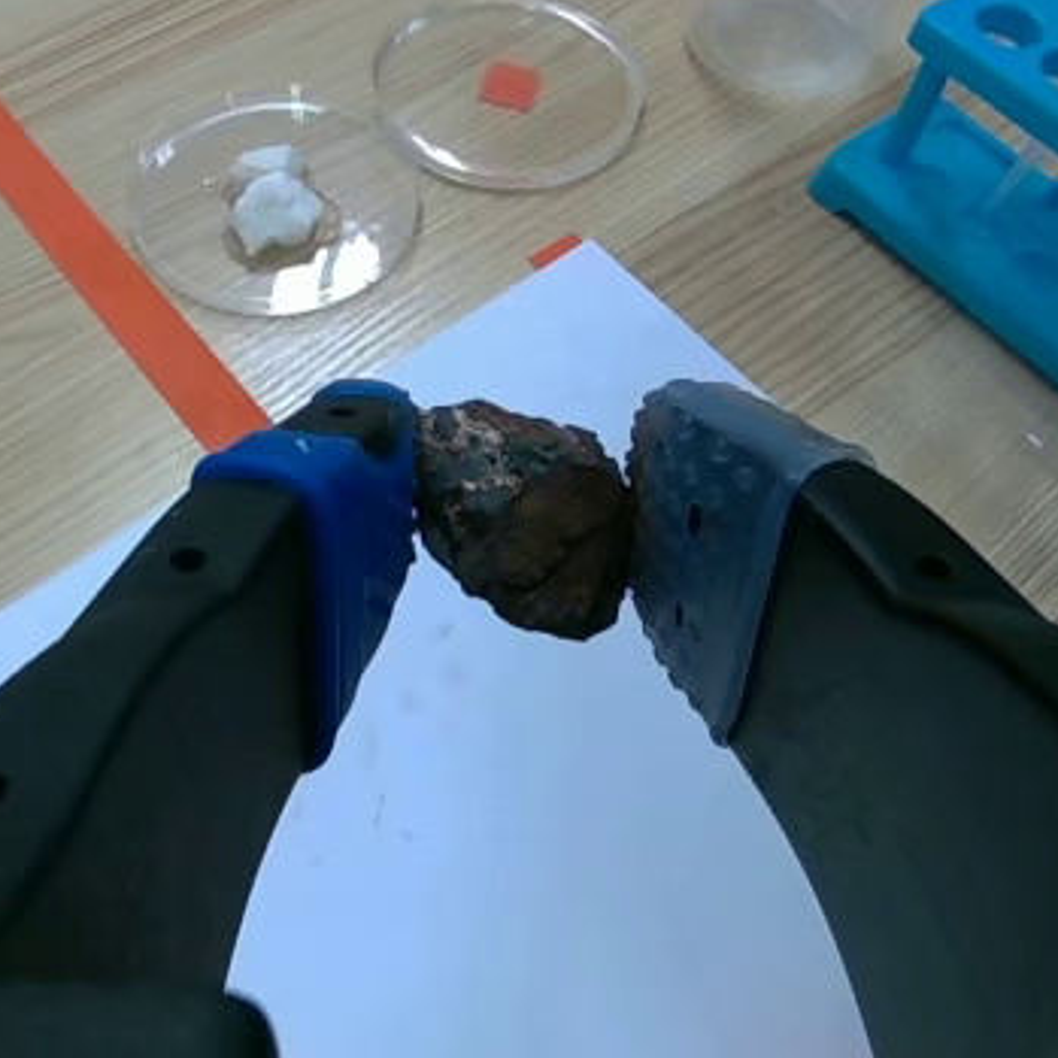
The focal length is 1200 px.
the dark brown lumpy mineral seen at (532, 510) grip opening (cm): 2.5
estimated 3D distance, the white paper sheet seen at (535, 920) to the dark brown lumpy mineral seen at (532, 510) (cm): 16.2
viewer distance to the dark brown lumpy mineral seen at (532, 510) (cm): 13.6
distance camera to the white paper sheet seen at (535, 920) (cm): 26.5
